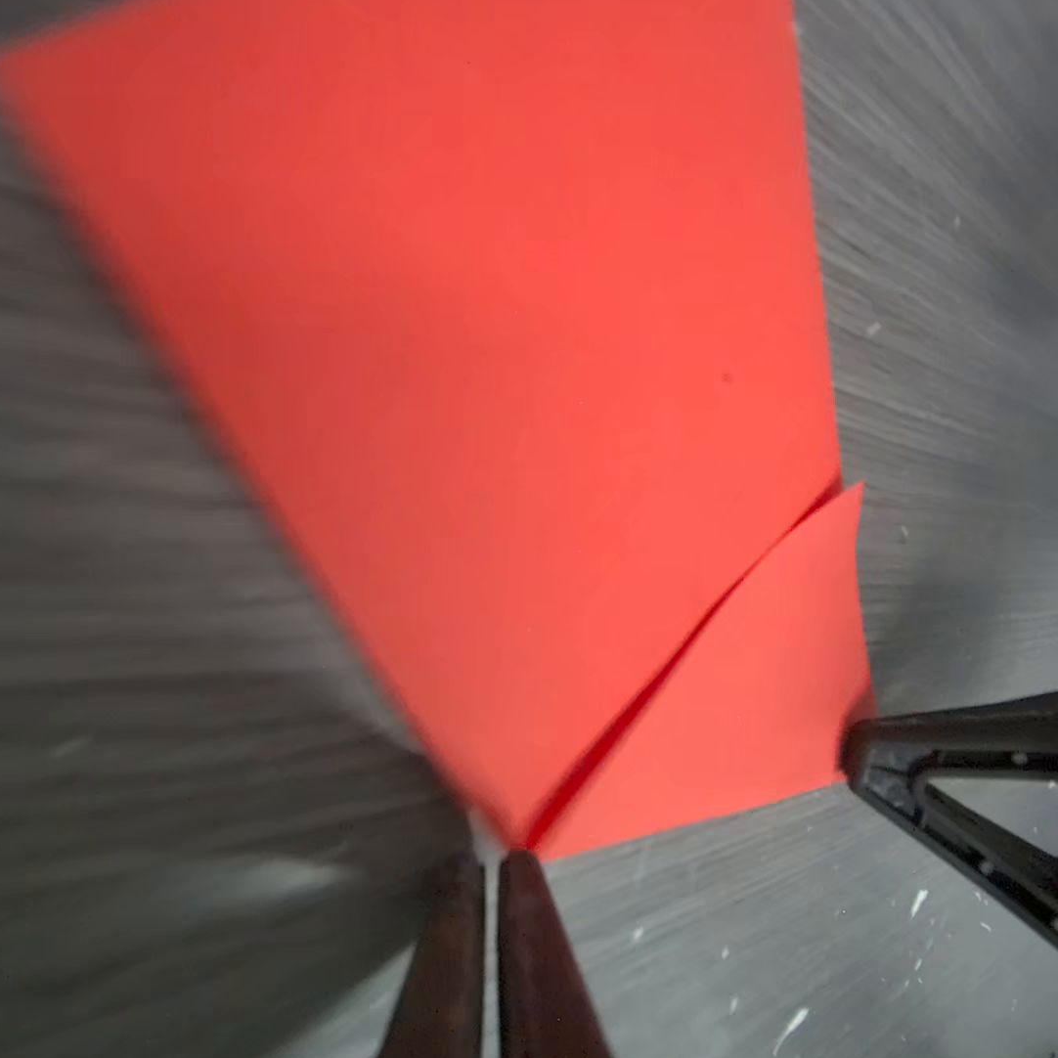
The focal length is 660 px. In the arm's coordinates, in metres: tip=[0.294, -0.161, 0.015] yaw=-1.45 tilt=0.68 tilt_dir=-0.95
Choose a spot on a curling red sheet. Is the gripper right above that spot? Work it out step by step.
Curling red sheet: at (434, 193)
Where the gripper would land: (455, 877)
Gap right in the image ~ -0.006 m
Gap up in the image ~ 0.088 m
Image right, in the arm's axes = (cos(yaw), sin(yaw)) = (cos(-1.45), sin(-1.45)) = (0.121, -0.993)
Image up, in the arm's axes = (-sin(yaw), cos(yaw)) = (0.993, 0.121)
Move = gap right * image right + gap up * image up = -0.006 * (0.121, -0.993) + 0.088 * (0.993, 0.121) = (0.087, 0.017) m
Target = tip + move = (0.294, -0.161) + (0.087, 0.017) = (0.381, -0.144) m
Length of the move = sqrt(0.087**2 + 0.017**2) = 0.089 m
Lined up (within 0.02 m)? 0.089 >= 0.02, so no
